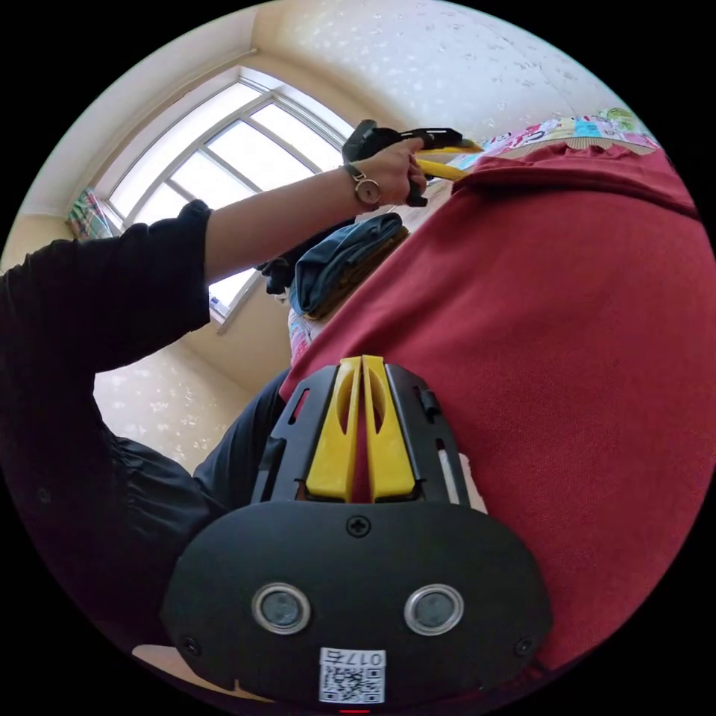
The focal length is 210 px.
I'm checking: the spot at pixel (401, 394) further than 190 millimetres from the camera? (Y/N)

N

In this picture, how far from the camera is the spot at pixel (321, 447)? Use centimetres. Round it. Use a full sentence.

From the viewpoint of this photo, the spot at pixel (321, 447) is 7 centimetres away.

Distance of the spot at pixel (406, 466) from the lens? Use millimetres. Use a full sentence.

The z-distance from the camera to the spot at pixel (406, 466) is 65 millimetres.

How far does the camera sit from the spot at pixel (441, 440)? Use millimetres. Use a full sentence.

Looking through the camera, the spot at pixel (441, 440) is about 73 millimetres away.

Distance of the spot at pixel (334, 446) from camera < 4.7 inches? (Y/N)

Y

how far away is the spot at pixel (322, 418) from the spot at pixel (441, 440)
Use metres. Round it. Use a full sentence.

The estimated distance from the spot at pixel (322, 418) to the spot at pixel (441, 440) is 0.05 metres.

